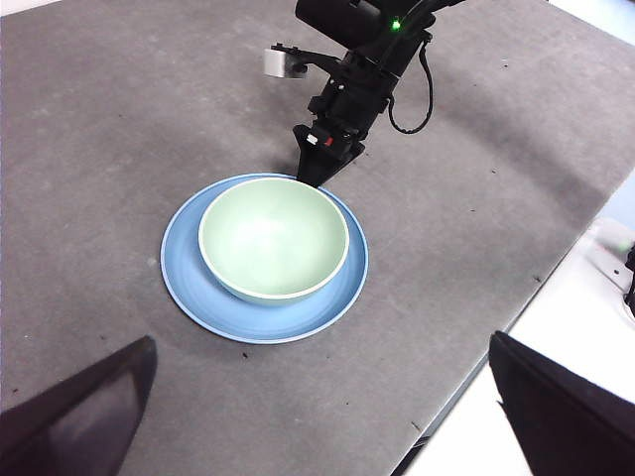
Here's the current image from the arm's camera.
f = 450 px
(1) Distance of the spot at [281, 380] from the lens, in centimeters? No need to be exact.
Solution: 39
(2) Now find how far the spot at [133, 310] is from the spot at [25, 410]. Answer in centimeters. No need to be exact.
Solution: 35
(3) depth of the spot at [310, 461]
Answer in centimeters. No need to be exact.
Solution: 36
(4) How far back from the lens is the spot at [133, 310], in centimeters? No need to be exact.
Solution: 41
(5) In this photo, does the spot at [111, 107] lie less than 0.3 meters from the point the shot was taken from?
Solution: No.
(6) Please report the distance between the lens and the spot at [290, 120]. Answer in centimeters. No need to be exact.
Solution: 59
